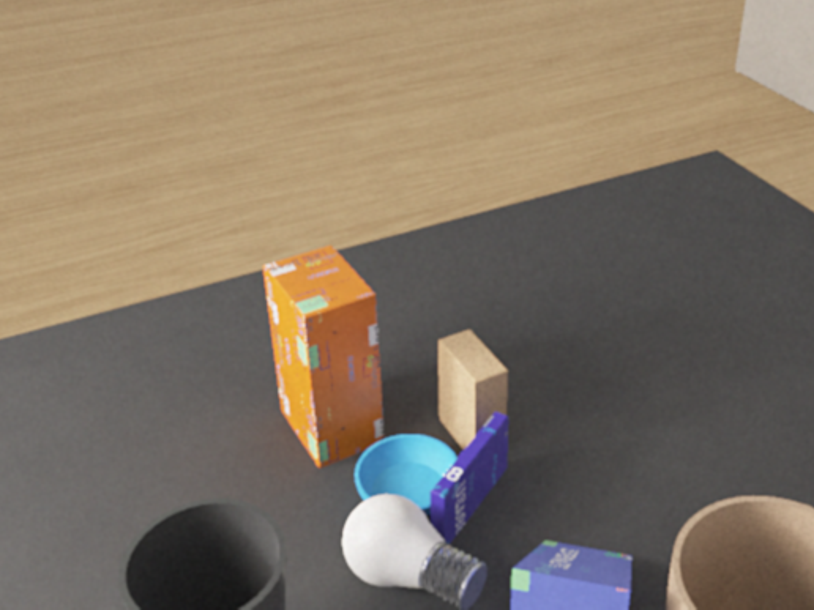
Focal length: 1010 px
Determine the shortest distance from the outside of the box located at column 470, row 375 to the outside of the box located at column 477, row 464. 5 millimetres
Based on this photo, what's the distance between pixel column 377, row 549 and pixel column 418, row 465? 102 millimetres
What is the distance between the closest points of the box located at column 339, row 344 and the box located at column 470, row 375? 40 millimetres
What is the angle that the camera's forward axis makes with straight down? 54 deg
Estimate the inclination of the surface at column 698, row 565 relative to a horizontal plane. 88 deg
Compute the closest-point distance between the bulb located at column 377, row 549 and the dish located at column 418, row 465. 4 millimetres
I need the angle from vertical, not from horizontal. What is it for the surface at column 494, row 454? 0 deg
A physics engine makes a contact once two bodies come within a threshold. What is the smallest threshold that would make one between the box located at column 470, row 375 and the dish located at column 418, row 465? 15 millimetres
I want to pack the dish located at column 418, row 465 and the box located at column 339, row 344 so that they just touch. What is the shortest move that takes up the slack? 13 millimetres
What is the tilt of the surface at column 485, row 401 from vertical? 0 deg
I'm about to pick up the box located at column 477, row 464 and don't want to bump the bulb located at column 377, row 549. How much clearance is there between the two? 4 millimetres
